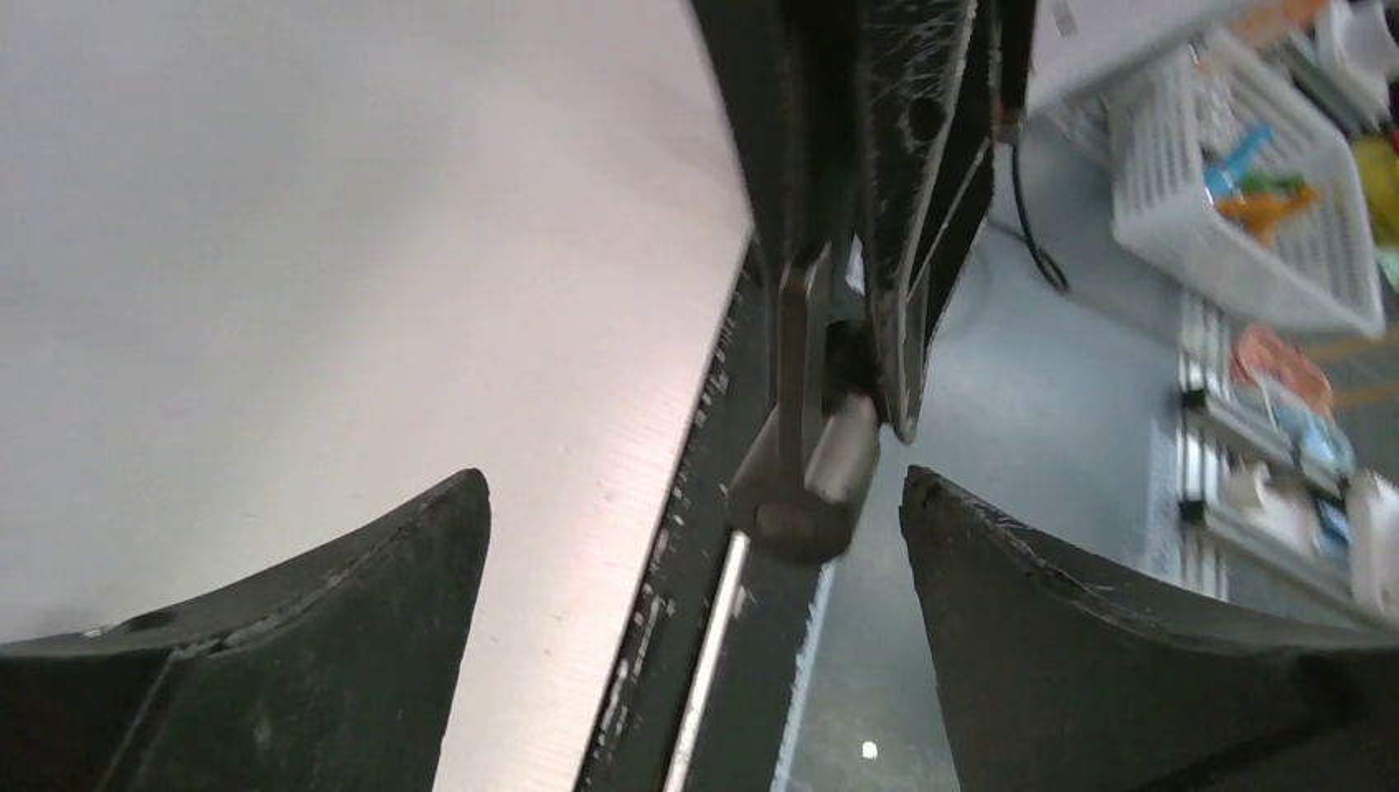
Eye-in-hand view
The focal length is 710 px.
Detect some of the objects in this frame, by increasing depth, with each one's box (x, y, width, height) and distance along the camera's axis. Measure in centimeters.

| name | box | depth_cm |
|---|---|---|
| orange plastic toy | [1216, 185, 104, 63] | 72.7 |
| white plastic basket | [1109, 33, 275, 302] | 79.9 |

